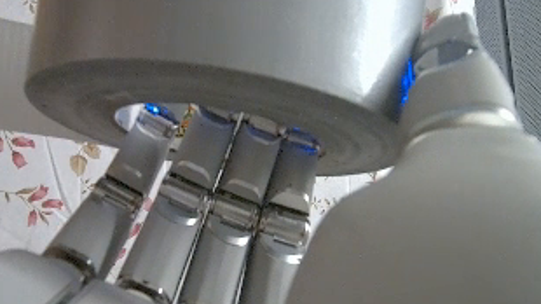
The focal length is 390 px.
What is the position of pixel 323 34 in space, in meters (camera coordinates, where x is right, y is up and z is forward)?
(0.011, 0.022, 0.090)

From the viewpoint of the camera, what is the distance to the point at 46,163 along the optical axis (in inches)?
17.85

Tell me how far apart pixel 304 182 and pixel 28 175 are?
44.2 cm

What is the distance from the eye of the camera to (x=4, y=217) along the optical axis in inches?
16.50

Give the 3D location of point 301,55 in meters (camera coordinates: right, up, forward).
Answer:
(0.006, 0.018, 0.087)

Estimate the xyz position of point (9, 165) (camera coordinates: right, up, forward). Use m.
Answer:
(-0.317, -0.013, 0.438)

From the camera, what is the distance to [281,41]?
0.09 m

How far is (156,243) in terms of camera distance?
0.336ft

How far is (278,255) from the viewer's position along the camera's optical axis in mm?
111

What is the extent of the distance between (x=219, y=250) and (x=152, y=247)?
0.02 m

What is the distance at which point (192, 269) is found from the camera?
103 millimetres

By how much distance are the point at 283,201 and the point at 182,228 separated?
0.105 feet

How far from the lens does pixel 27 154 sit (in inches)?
17.66

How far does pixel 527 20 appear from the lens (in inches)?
58.14

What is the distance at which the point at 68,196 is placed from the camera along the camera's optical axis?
1.482 ft
